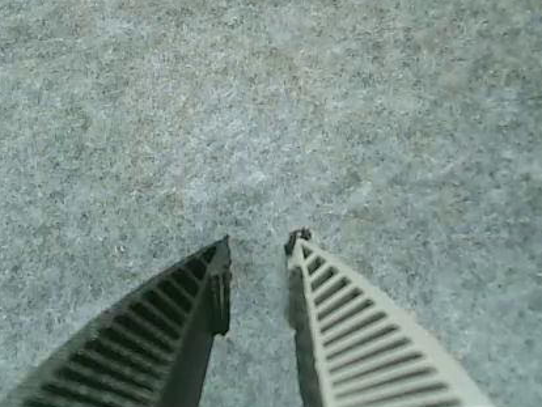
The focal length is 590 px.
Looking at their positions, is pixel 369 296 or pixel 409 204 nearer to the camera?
pixel 369 296

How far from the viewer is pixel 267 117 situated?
0.173 m

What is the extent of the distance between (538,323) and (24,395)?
0.112 meters

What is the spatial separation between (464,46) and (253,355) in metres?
0.101

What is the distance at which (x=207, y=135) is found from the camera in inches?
6.98

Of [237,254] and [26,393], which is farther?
[237,254]

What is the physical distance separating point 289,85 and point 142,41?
0.056m

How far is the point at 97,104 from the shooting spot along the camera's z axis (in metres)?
0.192

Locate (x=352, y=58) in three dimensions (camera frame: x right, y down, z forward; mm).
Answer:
(24, -42, 170)

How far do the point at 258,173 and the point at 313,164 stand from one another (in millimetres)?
16

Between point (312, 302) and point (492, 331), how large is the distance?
0.197ft

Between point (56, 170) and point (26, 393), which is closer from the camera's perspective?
point (26, 393)

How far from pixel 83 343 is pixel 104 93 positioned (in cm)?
11.6

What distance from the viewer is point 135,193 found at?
0.590ft

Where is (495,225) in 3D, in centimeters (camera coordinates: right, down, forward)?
(5.5, 0.5, 14.9)

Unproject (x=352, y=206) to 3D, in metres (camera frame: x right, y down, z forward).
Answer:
(0.022, 0.001, 0.160)

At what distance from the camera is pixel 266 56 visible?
0.584ft

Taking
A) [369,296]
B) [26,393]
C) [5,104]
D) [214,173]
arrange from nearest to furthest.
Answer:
1. [26,393]
2. [369,296]
3. [214,173]
4. [5,104]

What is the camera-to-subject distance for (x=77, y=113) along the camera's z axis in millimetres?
193

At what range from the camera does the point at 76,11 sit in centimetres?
20.4

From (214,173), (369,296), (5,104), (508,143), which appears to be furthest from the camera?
(5,104)

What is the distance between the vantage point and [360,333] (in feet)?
0.319

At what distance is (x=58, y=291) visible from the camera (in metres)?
0.179
